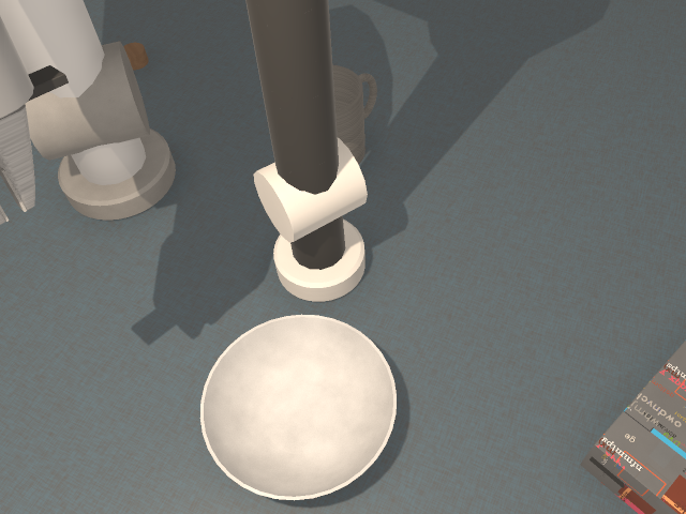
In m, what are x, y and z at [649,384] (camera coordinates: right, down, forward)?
(0.275, 0.115, 0.592)

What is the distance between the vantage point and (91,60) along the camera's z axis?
683mm

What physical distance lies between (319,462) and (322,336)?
12.3 cm

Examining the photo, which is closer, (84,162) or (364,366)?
(364,366)

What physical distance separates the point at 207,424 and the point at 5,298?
316 mm

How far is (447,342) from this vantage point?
2.256 ft

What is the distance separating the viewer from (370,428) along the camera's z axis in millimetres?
619

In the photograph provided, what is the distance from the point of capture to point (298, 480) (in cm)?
59.8

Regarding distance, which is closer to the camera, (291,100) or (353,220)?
(291,100)

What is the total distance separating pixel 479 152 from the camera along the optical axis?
0.844 meters

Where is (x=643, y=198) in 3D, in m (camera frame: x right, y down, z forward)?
(0.358, -0.070, 0.785)

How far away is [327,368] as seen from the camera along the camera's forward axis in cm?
66.9

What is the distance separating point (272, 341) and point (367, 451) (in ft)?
0.487

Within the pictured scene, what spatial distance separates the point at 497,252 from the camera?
751mm

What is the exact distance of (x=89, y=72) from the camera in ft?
2.249

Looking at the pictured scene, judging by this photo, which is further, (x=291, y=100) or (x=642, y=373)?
(x=642, y=373)

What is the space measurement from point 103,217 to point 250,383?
302 millimetres
